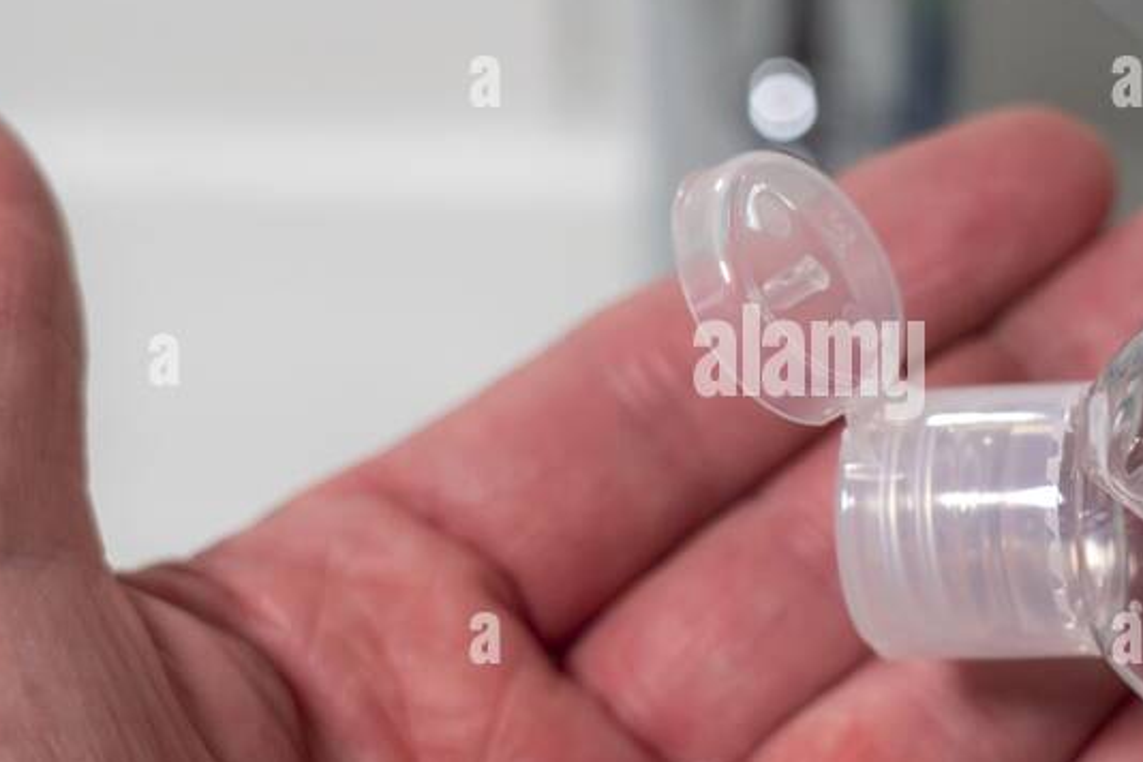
Checking: how far is the flip-top cap from my camera right now? -> approx. 11.6 in
how wide would u say the flip-top cap is -> approx. 0.8 in
Quick one: depth of the bottle nozzle? -> approx. 11.3 in
need width of the bottle nozzle -> approx. 0.8 in
